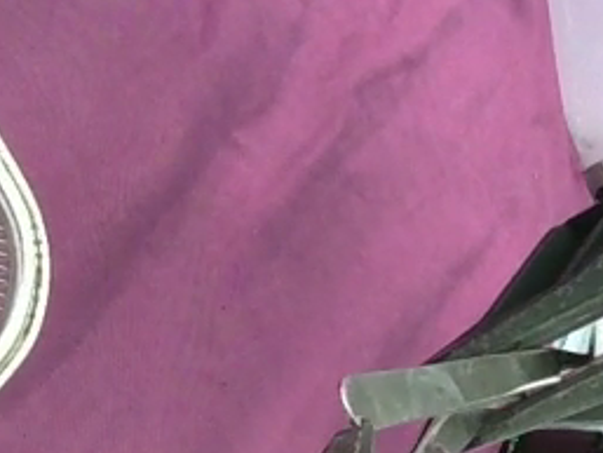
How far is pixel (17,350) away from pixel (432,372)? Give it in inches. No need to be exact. Approximately 3in.
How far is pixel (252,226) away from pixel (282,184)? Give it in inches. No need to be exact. Approximately 1in.
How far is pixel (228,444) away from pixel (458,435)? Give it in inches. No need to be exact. Approximately 6in.
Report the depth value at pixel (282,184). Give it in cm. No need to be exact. 37cm from the camera.
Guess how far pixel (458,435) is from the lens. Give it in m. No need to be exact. Depth: 0.20m.
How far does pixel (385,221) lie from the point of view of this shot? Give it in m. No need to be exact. 0.44m, roughly.
